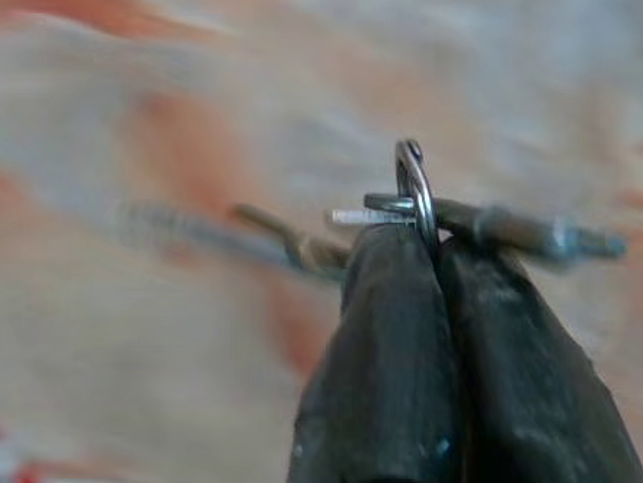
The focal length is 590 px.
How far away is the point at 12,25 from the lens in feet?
0.551

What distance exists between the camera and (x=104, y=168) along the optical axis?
0.628 feet

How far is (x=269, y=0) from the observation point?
0.558 ft

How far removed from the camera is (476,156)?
0.658 ft

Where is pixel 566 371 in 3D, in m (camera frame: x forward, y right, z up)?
(0.059, 0.026, -0.014)

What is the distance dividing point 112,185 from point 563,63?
0.492ft

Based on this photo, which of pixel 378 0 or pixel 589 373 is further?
pixel 378 0

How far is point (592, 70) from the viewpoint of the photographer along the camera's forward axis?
0.618 ft

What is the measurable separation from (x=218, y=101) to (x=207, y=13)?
2.5cm

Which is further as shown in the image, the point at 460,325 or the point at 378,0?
the point at 378,0

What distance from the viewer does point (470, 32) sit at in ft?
0.586

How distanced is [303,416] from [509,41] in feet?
0.512

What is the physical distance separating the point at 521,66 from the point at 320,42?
6.4 centimetres

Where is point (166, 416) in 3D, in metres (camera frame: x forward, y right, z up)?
(0.252, -0.065, -0.074)

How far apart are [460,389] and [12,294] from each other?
0.195 metres

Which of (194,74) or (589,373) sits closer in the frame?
(589,373)

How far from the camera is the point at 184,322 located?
0.226 m

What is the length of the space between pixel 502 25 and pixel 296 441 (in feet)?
0.513

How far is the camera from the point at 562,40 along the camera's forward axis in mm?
182

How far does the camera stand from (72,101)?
0.180 meters

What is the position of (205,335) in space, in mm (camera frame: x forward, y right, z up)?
(230, -44, -36)

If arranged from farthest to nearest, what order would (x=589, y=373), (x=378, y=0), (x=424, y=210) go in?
1. (x=378, y=0)
2. (x=424, y=210)
3. (x=589, y=373)

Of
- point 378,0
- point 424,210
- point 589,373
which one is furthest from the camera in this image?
point 378,0
